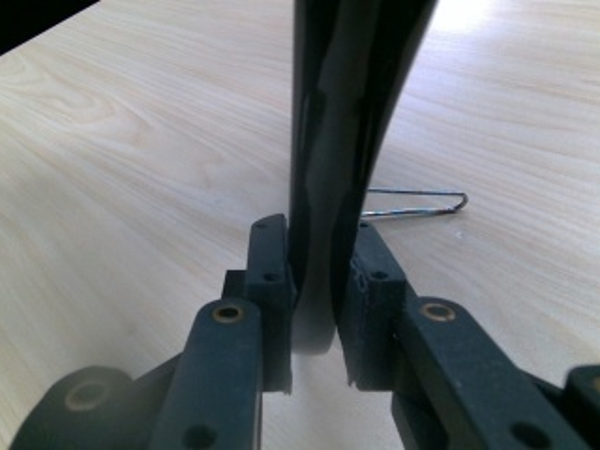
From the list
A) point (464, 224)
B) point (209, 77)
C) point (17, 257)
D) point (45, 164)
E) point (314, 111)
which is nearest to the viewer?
point (314, 111)

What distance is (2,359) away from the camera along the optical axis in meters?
0.19

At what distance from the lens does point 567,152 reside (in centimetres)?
22.1

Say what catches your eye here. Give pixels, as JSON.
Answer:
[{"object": "thin bent wire", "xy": [419, 194]}]

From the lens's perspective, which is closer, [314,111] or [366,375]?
[314,111]

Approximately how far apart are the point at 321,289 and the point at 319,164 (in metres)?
0.03

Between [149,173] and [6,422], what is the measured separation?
153 millimetres

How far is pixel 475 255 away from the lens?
7.48 inches

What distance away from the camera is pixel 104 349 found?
18.4 cm

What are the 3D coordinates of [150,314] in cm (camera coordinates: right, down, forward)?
(-7.2, 4.3, 19.3)

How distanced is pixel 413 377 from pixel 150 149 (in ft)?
0.82

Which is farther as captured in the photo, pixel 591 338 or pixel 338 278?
pixel 591 338

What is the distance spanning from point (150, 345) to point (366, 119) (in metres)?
0.16

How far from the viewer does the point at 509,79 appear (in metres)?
0.27

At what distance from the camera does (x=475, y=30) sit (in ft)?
1.01

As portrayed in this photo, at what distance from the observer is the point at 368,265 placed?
8.1cm

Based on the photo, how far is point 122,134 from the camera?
11.48 inches

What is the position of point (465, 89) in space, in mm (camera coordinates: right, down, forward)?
(105, -87, 266)
